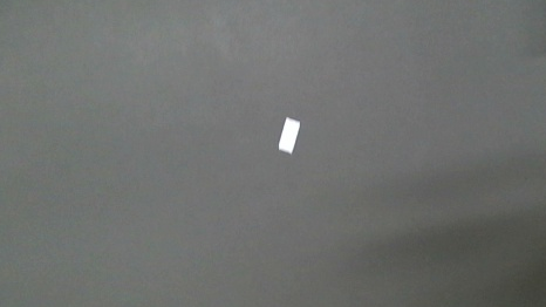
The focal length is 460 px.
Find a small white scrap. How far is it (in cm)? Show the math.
Position in the image: (288, 135)
Endpoints: (285, 151), (293, 119)
Size in pixels = √((293 − 285)² + (151 − 119)²) = 33 px
Actual size ≈ 3.9 cm
Distance = focal length × actual size / size in pixels = 460 × 3.9 / 33 = 54.4 cm
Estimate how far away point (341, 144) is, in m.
0.538
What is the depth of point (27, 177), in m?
0.548
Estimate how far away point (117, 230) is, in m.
0.564
